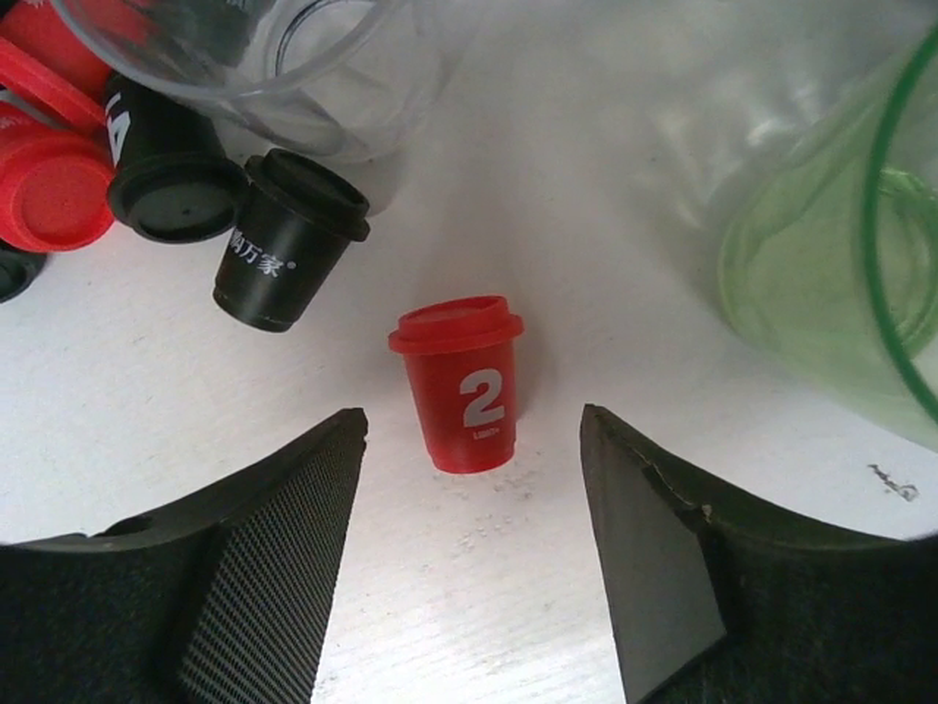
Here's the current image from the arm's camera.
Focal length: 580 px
will need to grip the black capsule, how wide is it
[A] 49 mm
[B] 28 mm
[C] 16 mm
[B]
how long is the black capsule actually, not in the image
[A] 22 mm
[B] 70 mm
[C] 33 mm
[D] 48 mm
[D]
